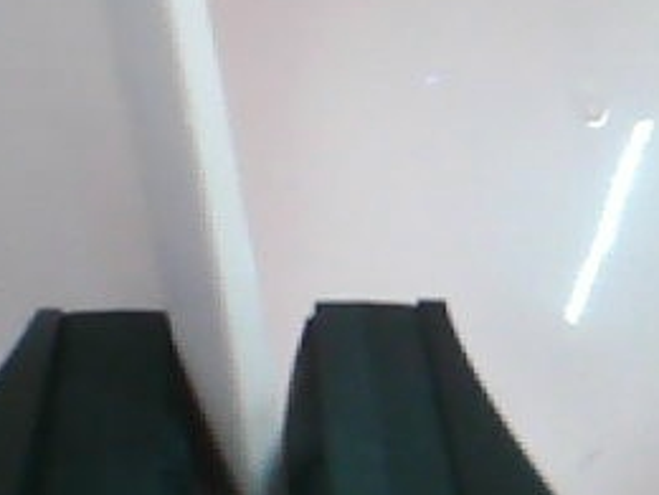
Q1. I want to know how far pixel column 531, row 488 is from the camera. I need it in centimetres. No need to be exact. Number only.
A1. 9

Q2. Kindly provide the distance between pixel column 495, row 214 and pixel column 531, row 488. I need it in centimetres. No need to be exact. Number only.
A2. 17

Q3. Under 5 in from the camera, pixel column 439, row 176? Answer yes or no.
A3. No.

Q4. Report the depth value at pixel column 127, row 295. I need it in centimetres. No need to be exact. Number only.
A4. 12

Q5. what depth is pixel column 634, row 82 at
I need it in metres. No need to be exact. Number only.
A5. 0.28

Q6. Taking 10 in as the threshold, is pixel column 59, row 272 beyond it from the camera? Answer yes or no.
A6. No.

